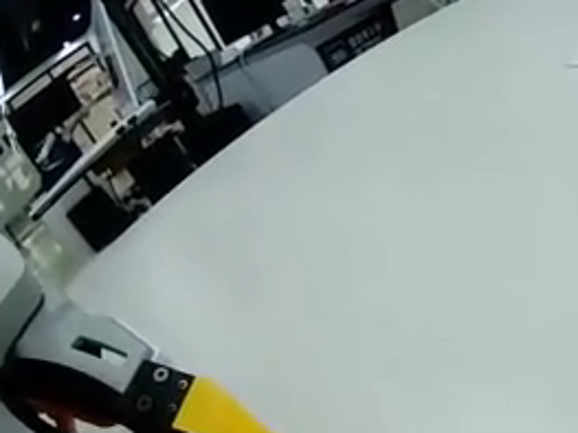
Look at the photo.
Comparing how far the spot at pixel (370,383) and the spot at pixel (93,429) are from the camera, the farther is the spot at pixel (93,429).
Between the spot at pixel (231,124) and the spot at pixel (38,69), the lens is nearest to the spot at pixel (231,124).
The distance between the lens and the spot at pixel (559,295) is 161 millimetres.
